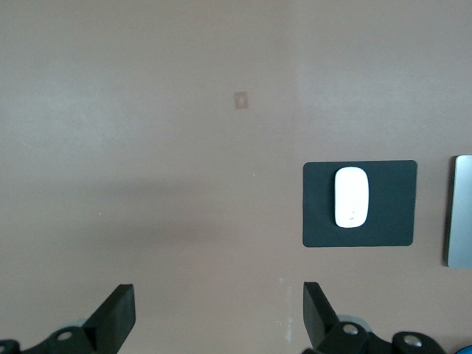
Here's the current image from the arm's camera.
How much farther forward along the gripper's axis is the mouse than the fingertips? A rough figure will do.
35 cm
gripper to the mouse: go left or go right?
Right
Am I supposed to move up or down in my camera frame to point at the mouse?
Up
